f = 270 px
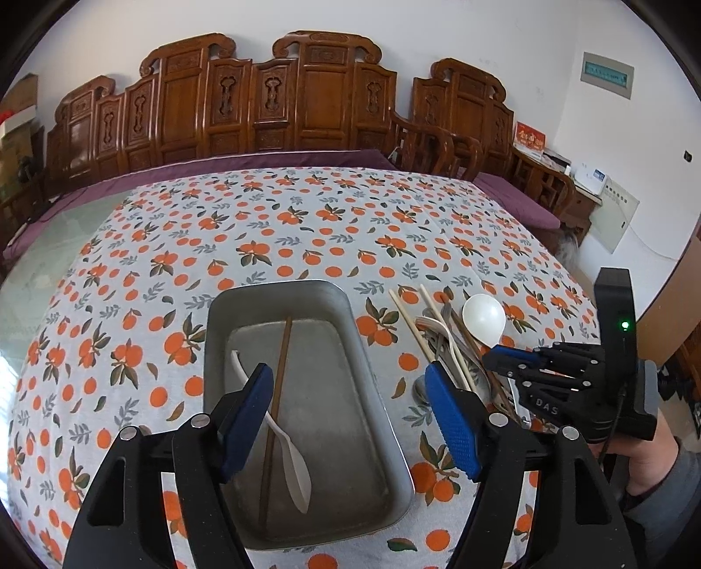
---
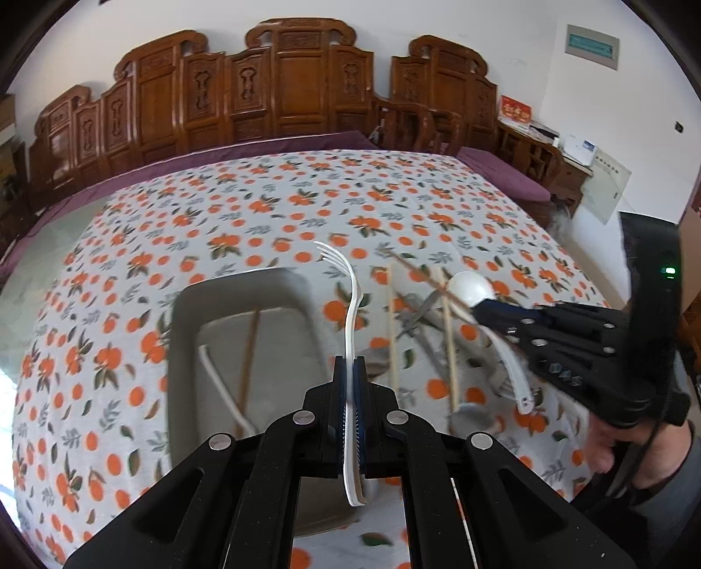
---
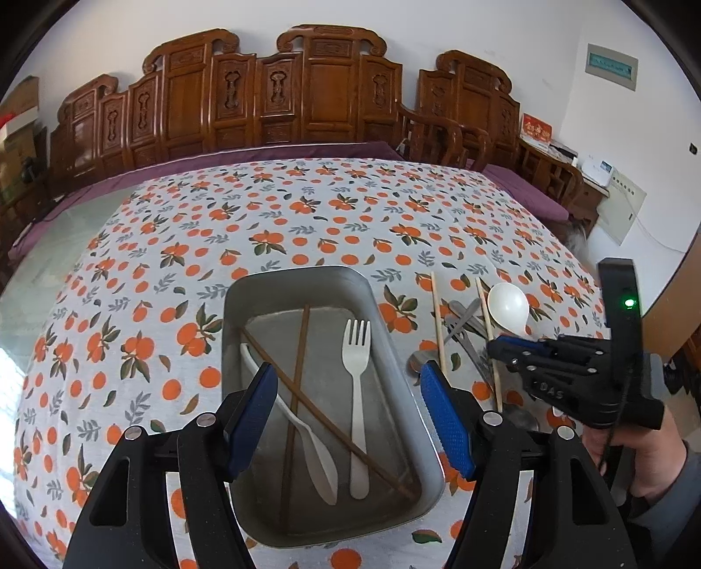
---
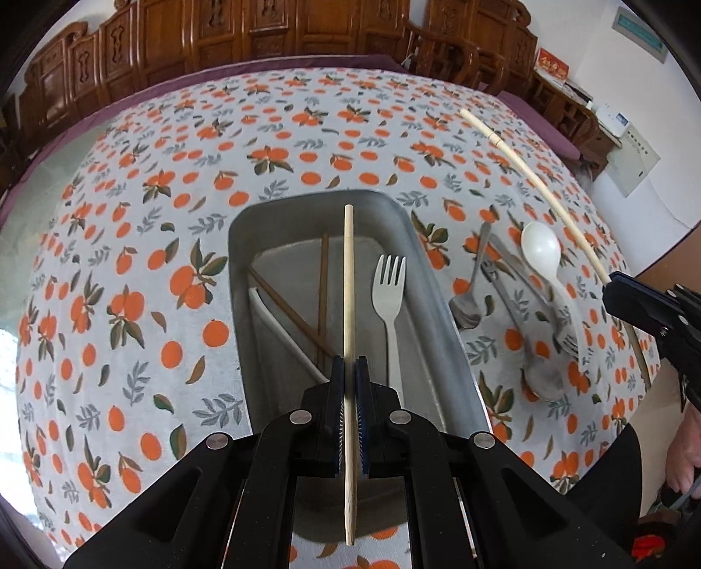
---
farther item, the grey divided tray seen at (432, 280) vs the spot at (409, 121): the spot at (409, 121)
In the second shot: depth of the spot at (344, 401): 0.089 m
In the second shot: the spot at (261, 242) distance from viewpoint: 0.343 m
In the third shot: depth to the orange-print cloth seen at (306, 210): 0.416 m
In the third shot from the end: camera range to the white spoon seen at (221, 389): 0.205 m
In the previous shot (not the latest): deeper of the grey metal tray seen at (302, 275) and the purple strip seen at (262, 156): the purple strip
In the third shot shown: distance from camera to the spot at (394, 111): 1.084 m
